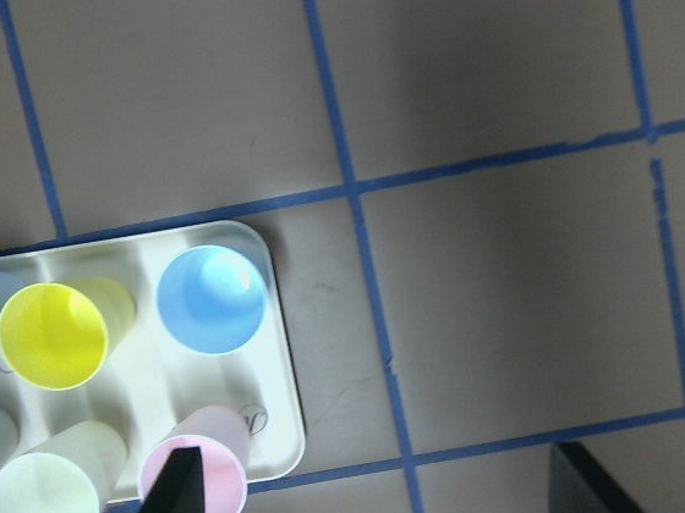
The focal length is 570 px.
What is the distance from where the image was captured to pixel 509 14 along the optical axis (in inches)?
17.50

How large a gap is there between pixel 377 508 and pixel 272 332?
0.18 m

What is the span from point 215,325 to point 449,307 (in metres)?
0.19

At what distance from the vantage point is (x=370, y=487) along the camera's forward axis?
49.2 cm

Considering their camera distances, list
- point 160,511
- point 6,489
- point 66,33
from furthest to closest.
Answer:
point 66,33, point 6,489, point 160,511

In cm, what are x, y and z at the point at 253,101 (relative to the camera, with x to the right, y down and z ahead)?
(-7.1, -12.4, 45.1)

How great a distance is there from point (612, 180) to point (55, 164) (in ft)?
1.48

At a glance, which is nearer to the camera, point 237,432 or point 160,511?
point 160,511

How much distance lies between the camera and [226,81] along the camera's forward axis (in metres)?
0.45

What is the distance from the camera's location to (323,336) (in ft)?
1.56

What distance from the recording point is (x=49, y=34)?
443mm

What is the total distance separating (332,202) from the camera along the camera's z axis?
46.1cm

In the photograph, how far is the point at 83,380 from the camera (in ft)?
1.27

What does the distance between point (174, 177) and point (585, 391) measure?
38.5cm

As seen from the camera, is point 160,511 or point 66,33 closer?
point 160,511

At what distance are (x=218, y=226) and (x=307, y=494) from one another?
244 millimetres

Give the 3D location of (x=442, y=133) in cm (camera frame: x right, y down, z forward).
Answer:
(8.0, -9.8, 45.6)

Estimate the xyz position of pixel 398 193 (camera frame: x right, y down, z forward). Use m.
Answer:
(0.045, -0.051, 0.461)

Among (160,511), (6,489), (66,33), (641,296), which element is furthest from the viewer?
(641,296)

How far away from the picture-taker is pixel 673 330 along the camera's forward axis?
47.7 cm

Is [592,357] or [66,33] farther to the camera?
[592,357]

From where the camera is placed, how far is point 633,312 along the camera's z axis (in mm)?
474

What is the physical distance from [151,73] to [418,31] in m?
0.21
